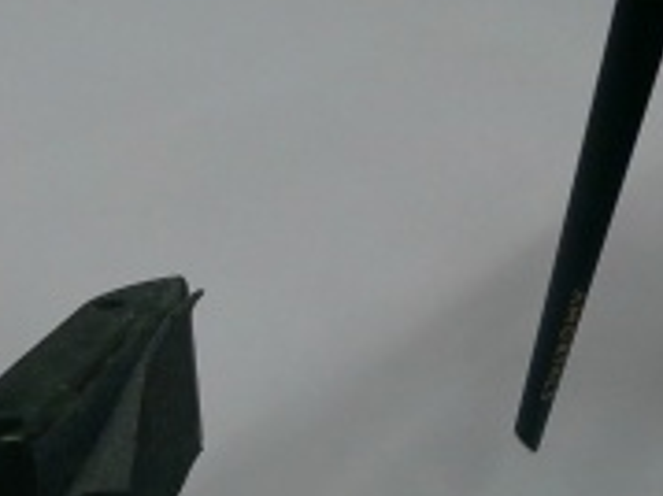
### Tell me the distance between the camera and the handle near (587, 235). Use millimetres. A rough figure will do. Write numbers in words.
One hundred seventeen millimetres.

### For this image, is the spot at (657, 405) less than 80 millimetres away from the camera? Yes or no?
No.

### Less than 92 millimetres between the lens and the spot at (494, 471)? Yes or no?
No.

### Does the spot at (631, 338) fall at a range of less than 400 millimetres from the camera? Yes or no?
Yes.

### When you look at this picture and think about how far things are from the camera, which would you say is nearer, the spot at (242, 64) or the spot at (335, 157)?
The spot at (335, 157).

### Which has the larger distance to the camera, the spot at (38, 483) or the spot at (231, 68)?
The spot at (231, 68).

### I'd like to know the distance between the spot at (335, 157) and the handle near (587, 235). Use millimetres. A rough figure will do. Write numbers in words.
One hundred seventy-six millimetres.

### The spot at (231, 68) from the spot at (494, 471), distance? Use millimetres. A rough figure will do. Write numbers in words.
Two hundred sixteen millimetres.

